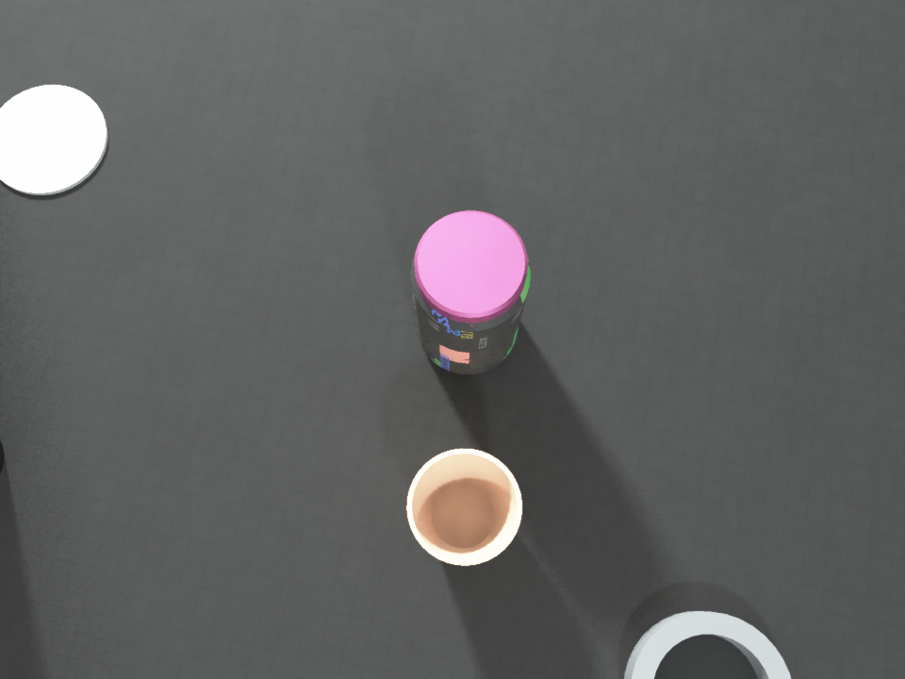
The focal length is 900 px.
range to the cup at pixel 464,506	62cm
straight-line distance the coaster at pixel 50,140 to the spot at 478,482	42cm
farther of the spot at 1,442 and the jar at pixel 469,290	the spot at 1,442
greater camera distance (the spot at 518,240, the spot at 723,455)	the spot at 723,455
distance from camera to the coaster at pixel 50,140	69cm
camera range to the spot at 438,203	68cm
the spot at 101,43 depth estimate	72cm
